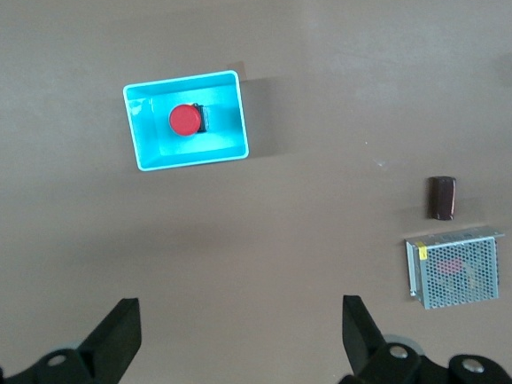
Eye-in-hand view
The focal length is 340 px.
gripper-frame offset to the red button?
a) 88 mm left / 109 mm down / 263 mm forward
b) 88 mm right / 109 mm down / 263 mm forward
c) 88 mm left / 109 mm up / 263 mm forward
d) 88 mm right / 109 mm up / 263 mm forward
c) 88 mm left / 109 mm up / 263 mm forward
